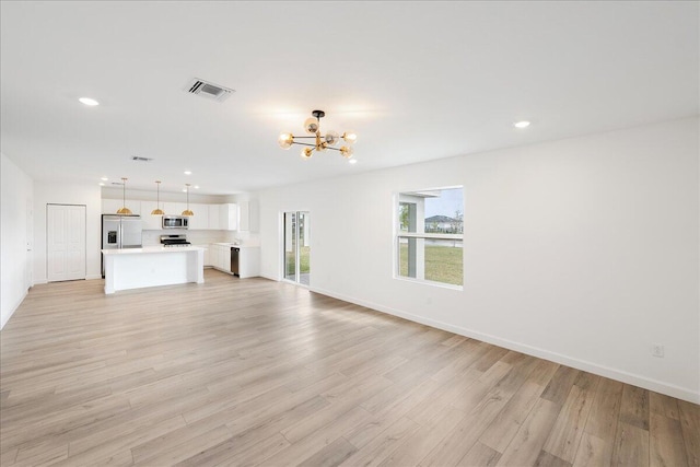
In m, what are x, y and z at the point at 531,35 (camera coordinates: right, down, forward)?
(0.96, -1.05, 1.65)

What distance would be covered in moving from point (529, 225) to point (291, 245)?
5963 mm

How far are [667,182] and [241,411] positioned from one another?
432cm

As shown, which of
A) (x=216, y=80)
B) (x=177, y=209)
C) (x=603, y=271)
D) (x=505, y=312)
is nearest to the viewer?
(x=216, y=80)

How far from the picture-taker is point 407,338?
4.22 meters

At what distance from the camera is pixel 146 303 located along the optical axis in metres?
5.91

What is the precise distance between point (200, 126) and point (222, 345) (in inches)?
104

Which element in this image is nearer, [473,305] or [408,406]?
[408,406]

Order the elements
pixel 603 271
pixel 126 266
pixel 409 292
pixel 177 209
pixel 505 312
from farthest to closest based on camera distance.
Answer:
pixel 177 209, pixel 126 266, pixel 409 292, pixel 505 312, pixel 603 271

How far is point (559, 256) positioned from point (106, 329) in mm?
6041

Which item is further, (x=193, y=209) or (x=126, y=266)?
(x=193, y=209)

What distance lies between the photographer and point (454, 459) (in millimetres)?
2068

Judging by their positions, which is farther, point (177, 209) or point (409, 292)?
point (177, 209)

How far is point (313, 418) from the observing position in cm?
248

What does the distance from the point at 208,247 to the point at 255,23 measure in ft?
33.9

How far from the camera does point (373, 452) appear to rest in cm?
212

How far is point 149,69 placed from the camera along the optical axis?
6.71 feet

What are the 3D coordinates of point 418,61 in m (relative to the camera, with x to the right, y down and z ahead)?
(0.42, -1.06, 1.93)

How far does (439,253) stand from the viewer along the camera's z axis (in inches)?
191

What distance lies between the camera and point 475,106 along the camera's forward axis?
263 cm

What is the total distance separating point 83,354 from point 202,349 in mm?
1302

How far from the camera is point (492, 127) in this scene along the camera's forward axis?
3.15 m

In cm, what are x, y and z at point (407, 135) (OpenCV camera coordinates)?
(64, -109, 344)
